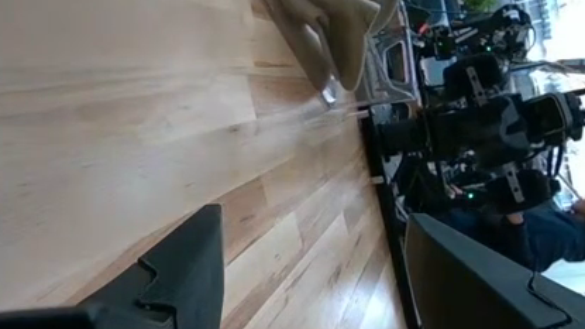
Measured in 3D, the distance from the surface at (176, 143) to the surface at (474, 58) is 41.6 centimetres.
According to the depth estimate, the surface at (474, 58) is 55.2 centimetres from the camera.
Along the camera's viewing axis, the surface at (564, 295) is 6.8 centimetres out.
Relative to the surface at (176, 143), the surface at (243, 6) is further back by 12.5 centimetres.
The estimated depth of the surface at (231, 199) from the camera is 32.9 centimetres.
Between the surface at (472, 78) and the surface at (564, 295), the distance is 53.2 centimetres.
